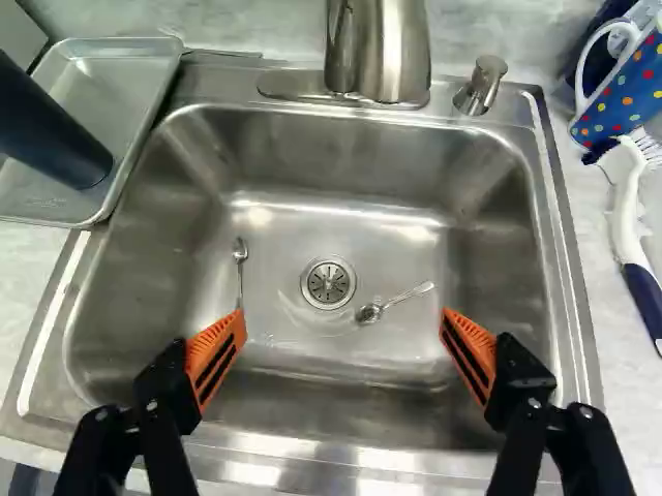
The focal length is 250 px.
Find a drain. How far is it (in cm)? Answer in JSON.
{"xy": [327, 278], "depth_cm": 50.2}
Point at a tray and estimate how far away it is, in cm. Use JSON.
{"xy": [111, 82], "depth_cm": 38.3}
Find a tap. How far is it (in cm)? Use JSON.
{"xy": [474, 98], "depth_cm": 34.6}
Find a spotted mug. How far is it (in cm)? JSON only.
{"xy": [612, 102], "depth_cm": 28.6}
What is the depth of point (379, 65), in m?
0.14
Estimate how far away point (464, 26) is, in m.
0.34
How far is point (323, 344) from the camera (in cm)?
46.2
